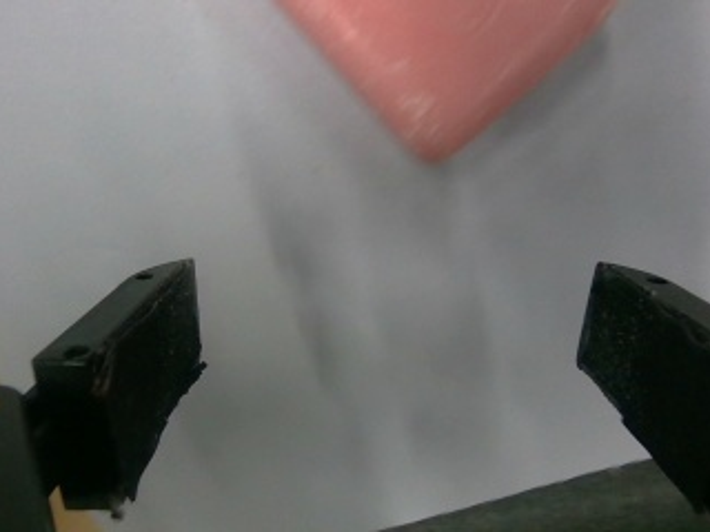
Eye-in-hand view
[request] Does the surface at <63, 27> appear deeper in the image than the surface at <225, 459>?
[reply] no
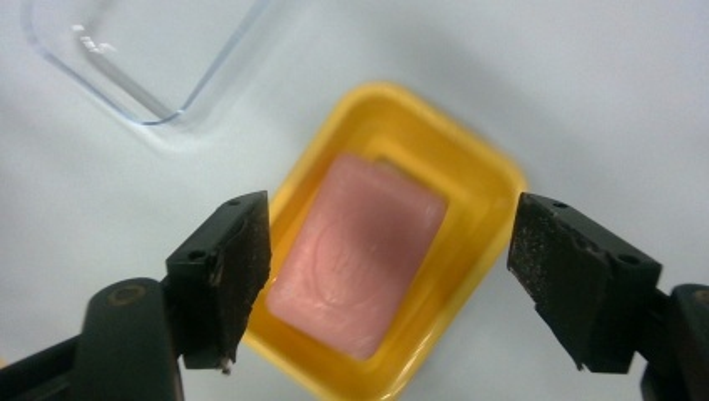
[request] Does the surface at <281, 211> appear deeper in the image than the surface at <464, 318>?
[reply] no
